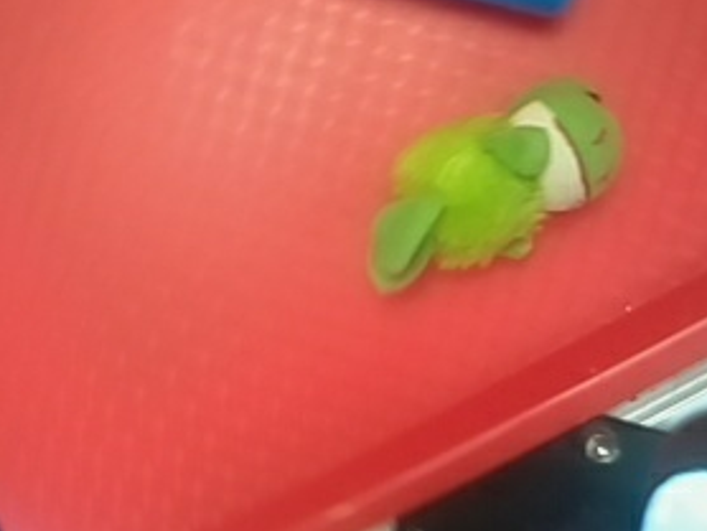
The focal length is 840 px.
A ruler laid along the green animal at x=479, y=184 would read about 7.0cm.
